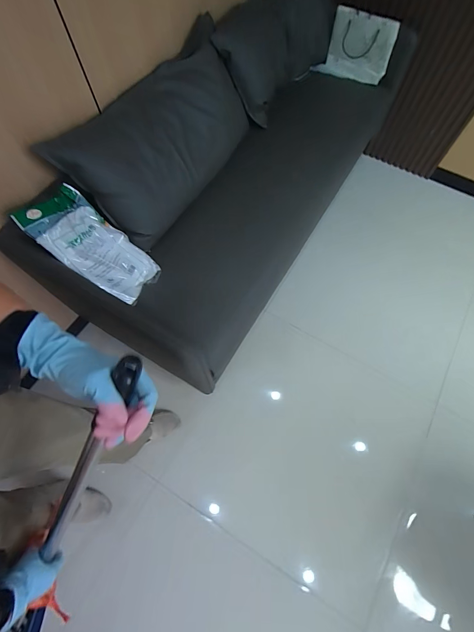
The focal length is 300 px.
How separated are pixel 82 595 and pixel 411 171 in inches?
98.74

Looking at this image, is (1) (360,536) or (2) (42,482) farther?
(1) (360,536)

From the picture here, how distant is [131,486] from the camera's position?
1.131m

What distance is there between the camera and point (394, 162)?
5.821ft

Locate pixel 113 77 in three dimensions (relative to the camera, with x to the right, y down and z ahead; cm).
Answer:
(-37.9, -72.8, 92.2)

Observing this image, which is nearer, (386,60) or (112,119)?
(112,119)

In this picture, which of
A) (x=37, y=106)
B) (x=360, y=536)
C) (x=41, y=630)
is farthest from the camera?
(x=360, y=536)

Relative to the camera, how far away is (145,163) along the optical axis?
922 millimetres

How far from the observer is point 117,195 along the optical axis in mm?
859

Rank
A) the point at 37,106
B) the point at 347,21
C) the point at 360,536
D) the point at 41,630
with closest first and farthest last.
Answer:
the point at 37,106
the point at 41,630
the point at 360,536
the point at 347,21

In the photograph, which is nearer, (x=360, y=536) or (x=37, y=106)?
(x=37, y=106)

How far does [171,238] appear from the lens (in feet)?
3.185

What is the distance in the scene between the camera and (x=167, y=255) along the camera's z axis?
0.981 metres

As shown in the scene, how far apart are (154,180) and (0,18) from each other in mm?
425

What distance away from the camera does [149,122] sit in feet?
3.016

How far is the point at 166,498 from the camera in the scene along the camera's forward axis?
114.8 cm

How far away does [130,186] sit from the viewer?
879 mm

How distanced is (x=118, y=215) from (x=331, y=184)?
940 millimetres

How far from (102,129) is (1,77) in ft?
0.779

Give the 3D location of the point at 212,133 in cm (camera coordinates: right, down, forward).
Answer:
(-8.6, -62.0, 101.6)

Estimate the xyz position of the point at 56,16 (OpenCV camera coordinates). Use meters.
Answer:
(-0.410, -0.679, 0.688)

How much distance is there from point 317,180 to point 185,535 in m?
1.543

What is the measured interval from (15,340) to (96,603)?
1.230 meters
